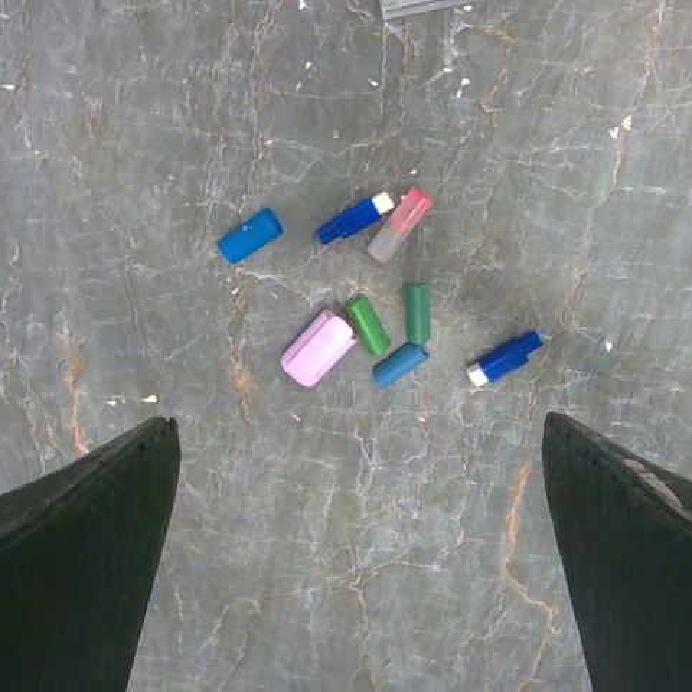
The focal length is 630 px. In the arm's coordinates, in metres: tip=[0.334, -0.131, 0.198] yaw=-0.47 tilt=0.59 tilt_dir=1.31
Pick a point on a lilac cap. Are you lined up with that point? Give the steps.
Lilac cap: at (317, 349)
Spot straight below the gripper: (408, 277)
Error right in the picture: about -0.046 m
Error up in the picture: about -0.036 m
Picture right, in the arm's axes = (cos(yaw), sin(yaw)) = (cos(-0.47), sin(-0.47)) = (0.892, -0.453)
Picture up, in the arm's axes = (-sin(yaw), cos(yaw)) = (0.453, 0.892)
Move = error right * picture right + error up * picture up = -0.046 * (0.892, -0.453) + (-0.036) * (0.453, 0.892) = (-0.057, -0.011) m
New position = tip + move = (0.334, -0.131) + (-0.057, -0.011) = (0.277, -0.142) m
Distance to move = sqrt((-0.057)^2 + (-0.011)^2) = 0.058 m
Lined up (within 0.02 m)? 0.058 >= 0.02, so no
